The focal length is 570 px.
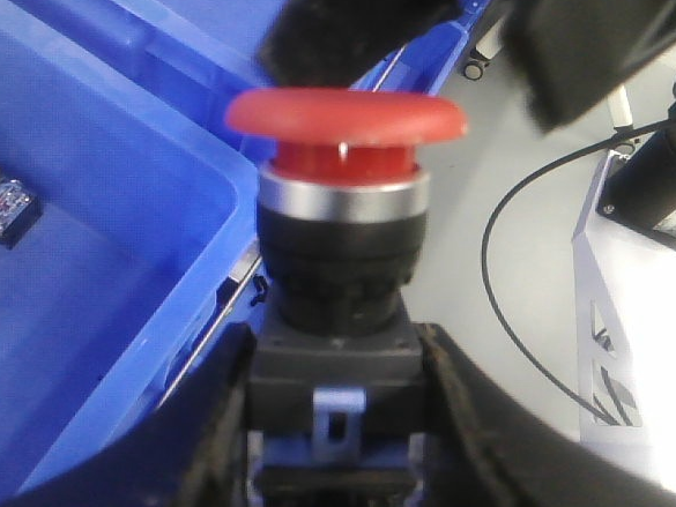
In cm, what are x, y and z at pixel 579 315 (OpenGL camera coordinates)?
(22.7, -5.8, -54.2)

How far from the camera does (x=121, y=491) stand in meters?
0.06

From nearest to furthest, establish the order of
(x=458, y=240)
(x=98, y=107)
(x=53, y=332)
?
(x=98, y=107) < (x=53, y=332) < (x=458, y=240)

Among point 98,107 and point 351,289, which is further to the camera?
point 98,107

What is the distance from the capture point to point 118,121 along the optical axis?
27.4 cm

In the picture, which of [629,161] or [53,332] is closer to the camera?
[53,332]

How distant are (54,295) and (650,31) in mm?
370

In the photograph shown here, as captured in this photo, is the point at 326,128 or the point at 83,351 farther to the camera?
the point at 83,351

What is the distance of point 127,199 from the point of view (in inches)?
13.21

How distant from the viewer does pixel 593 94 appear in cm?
9.2

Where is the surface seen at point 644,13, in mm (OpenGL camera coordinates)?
(50, 40, -94)

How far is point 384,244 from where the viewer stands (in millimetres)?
94

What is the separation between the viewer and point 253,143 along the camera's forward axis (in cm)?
33.7

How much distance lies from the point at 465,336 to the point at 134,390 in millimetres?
927

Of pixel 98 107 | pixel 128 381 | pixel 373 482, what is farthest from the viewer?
pixel 98 107

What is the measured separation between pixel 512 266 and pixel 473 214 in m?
0.14

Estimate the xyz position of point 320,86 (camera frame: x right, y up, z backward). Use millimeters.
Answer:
(-5, 45, -151)

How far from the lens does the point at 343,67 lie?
0.15 meters

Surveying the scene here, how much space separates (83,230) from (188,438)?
0.35m

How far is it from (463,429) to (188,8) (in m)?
0.51

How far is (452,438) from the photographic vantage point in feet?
0.28

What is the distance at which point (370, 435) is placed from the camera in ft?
0.35

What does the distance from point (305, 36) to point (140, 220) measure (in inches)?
9.29
